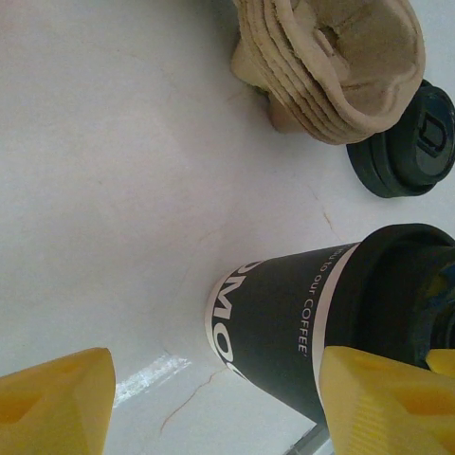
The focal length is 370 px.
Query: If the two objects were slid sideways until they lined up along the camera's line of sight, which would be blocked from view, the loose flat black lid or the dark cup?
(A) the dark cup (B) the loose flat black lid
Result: B
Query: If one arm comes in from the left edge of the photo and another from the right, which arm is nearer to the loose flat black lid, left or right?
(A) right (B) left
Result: A
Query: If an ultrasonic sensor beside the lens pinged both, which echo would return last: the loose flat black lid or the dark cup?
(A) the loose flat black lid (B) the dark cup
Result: A
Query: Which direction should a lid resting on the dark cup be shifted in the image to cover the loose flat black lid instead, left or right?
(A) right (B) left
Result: A
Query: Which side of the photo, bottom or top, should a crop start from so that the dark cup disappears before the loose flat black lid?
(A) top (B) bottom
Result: B
